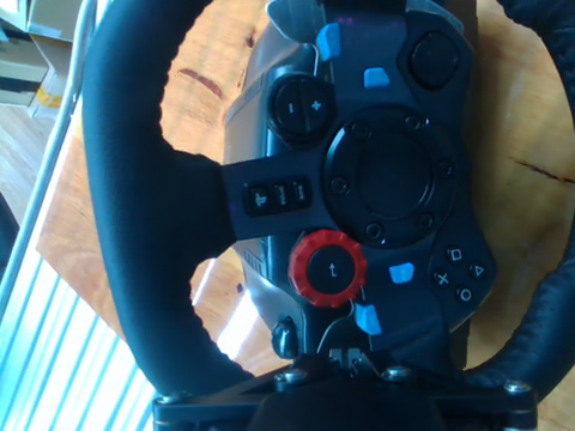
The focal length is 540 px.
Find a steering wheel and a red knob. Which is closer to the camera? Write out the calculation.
Steering wheel: at (171, 222), depth ≈ 21.9 cm
Red knob: at (328, 263), depth ≈ 25.1 cm
Compare the depths: 21.9 < 25.1
Closer to the camera: steering wheel
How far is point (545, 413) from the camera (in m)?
0.383
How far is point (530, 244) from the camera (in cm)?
38.6
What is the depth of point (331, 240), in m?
0.250
